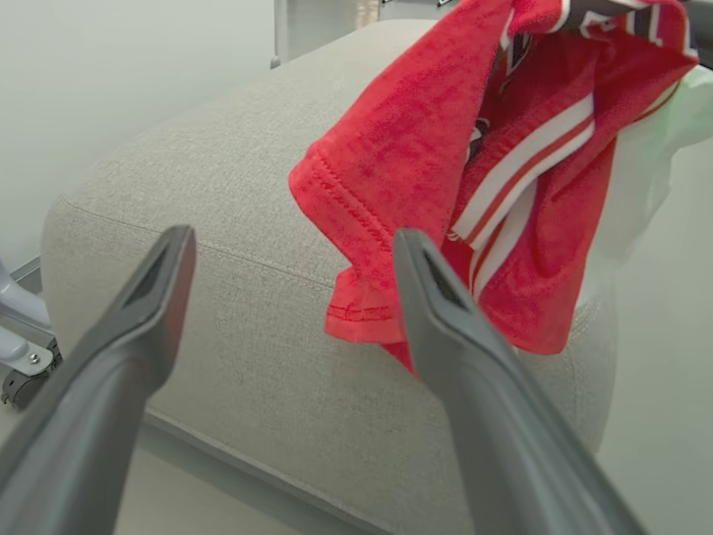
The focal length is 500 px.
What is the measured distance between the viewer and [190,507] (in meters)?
0.553

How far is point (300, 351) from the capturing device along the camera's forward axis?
15.17 inches

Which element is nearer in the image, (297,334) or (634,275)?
(297,334)

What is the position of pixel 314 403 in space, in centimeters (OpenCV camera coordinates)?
(-3.3, 10.5, 39.8)

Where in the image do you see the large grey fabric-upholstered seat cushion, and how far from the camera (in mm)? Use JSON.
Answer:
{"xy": [239, 173], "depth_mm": 459}

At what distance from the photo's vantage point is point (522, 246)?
0.692ft

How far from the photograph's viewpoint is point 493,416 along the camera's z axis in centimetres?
7.0

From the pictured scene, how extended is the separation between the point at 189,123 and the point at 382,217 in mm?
463

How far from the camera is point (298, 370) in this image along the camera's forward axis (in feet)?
1.284

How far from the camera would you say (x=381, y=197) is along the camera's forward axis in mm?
164

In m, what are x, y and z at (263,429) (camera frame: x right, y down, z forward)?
(-0.080, 0.141, 0.440)

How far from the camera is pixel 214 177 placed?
0.453 meters

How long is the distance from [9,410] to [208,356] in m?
0.398

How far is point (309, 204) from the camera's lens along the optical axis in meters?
0.167

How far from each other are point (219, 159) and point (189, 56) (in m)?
0.644

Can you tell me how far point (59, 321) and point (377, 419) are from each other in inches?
13.93

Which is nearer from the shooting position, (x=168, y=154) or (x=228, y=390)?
(x=228, y=390)

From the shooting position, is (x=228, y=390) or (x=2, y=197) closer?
(x=228, y=390)
